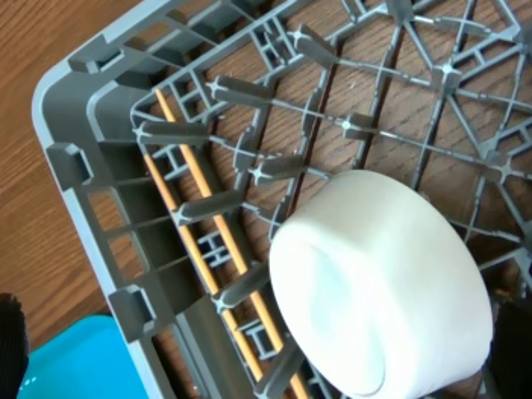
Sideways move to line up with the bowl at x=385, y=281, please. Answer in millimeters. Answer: right 52 mm
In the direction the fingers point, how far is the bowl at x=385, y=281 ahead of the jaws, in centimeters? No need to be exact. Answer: roughly 9 cm
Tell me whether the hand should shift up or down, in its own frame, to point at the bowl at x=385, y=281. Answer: down
